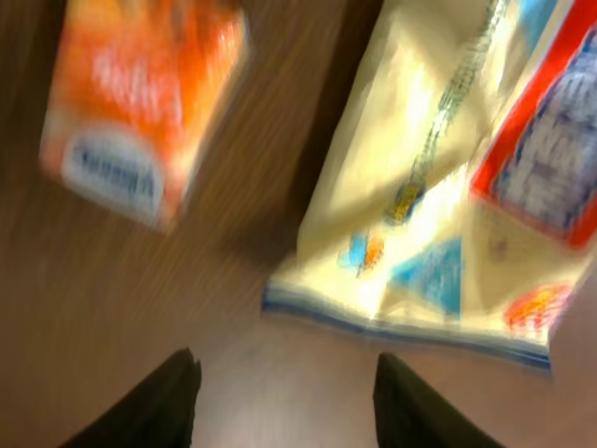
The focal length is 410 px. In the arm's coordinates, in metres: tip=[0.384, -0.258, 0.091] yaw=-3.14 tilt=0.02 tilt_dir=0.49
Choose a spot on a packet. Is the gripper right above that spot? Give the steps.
Packet: at (152, 51)
Spot straight below the gripper: (287, 211)
Offset right in the image ≈ -0.046 m
Offset up in the image ≈ 0.066 m
Image right, in the arm's axes = (cos(yaw), sin(yaw)) = (cos(-3.14), sin(-3.14)) = (-1.000, -0.002)
Image up, in the arm's axes = (-sin(yaw), cos(yaw)) = (0.002, -1.000)
Move = offset right · image right + offset up · image up = -0.046 · (-1.000, -0.002) + 0.066 · (0.002, -1.000) = (0.046, -0.066) m
New position = tip + move = (0.384, -0.258) + (0.046, -0.066) = (0.430, -0.324) m
Length of the move = √(0.046² + (-0.066)²) = 0.080 m
Lined up (within 0.02 m)? 0.080 ≥ 0.02, so no
